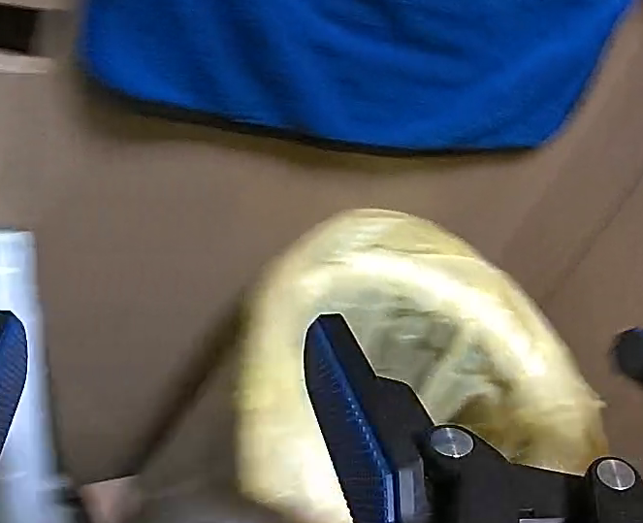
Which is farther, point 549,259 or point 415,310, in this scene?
point 549,259

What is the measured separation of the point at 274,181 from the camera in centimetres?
33.6

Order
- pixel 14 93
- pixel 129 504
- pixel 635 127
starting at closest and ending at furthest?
pixel 14 93 < pixel 635 127 < pixel 129 504

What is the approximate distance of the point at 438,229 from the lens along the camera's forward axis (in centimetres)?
43.4

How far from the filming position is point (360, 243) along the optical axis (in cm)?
38.3

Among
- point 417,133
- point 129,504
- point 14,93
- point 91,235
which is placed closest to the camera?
point 14,93

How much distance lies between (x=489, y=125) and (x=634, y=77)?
159 millimetres

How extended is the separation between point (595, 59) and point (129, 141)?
322 millimetres

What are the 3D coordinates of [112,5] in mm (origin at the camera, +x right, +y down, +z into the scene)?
(-80, -101, 209)

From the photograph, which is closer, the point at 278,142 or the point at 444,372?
the point at 278,142

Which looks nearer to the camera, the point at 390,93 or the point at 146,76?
the point at 146,76

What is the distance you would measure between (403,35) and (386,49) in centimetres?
1.2

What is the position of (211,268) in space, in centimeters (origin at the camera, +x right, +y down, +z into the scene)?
(-6.8, 0.4, 36.6)

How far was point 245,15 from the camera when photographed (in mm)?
239

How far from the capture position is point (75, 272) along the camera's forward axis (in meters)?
0.32

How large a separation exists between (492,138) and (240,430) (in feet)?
0.80

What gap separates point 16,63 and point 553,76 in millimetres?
323

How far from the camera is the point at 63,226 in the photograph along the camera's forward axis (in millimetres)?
293

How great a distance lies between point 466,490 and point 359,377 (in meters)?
0.03

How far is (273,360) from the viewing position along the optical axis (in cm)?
29.5

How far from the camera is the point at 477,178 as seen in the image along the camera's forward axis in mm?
425

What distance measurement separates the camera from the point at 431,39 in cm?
29.9

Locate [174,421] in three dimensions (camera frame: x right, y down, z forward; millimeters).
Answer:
(-122, 142, 498)
